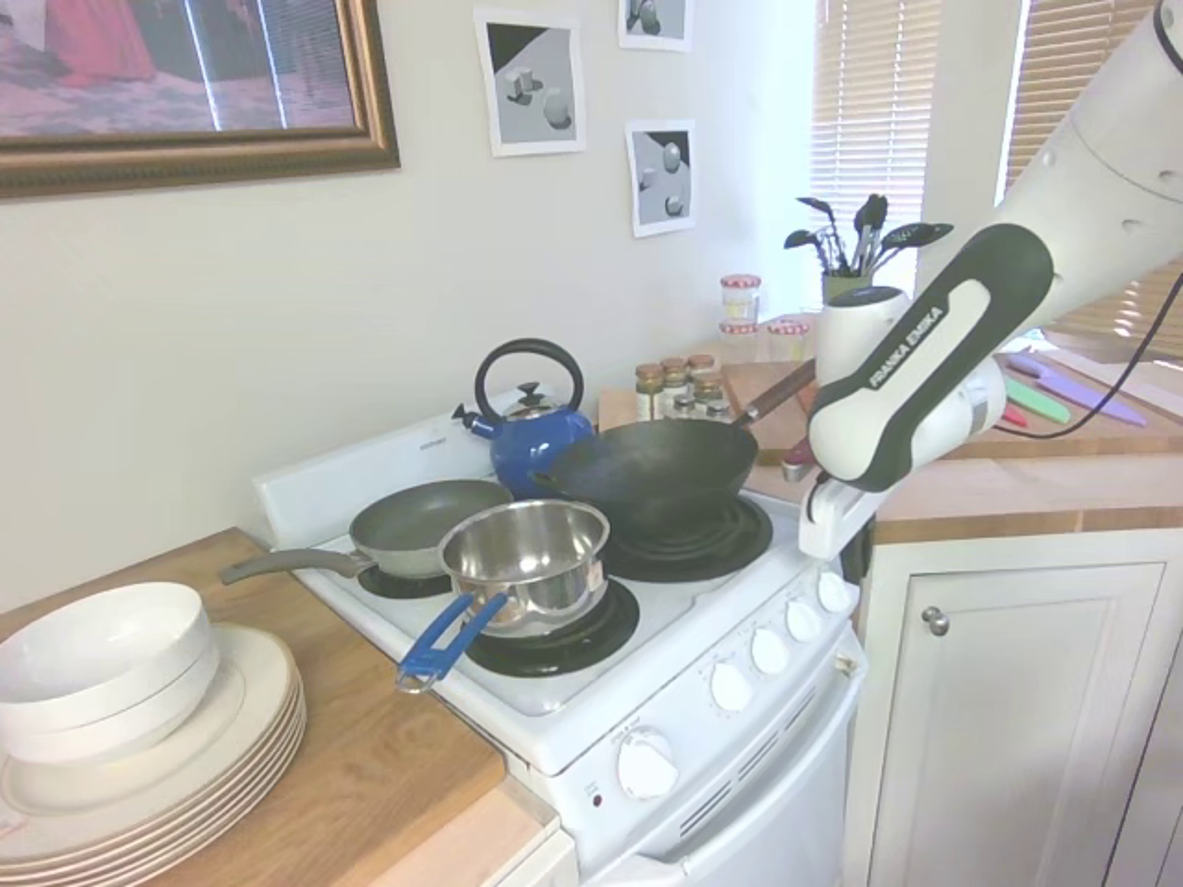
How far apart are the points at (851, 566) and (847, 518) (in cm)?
11.8
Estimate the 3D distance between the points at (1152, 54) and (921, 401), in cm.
23.4
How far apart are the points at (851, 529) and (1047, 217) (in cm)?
38.5
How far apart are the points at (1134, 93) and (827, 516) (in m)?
0.42
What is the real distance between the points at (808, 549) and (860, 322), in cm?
23.4
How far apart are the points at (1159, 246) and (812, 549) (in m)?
0.40
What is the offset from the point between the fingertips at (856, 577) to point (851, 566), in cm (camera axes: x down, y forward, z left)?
-1.6, -1.8, 1.3
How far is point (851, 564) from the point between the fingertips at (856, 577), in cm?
3.1
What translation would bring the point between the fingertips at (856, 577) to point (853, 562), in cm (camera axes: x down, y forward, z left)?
-2.1, -2.5, 1.3
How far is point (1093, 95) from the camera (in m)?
0.42
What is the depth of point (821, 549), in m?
0.73
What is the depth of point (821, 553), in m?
0.73
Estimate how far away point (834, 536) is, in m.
0.73
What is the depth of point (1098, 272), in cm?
44.0
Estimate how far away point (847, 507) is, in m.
0.74
